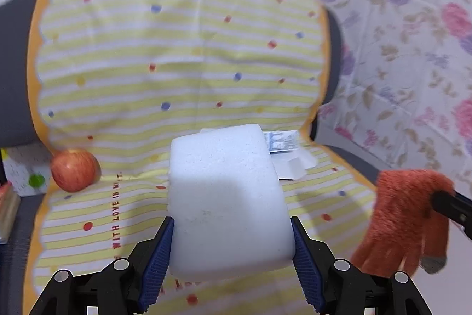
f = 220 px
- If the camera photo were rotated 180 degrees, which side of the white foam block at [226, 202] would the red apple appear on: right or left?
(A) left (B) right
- (B)
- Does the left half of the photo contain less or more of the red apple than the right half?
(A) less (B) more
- (B)
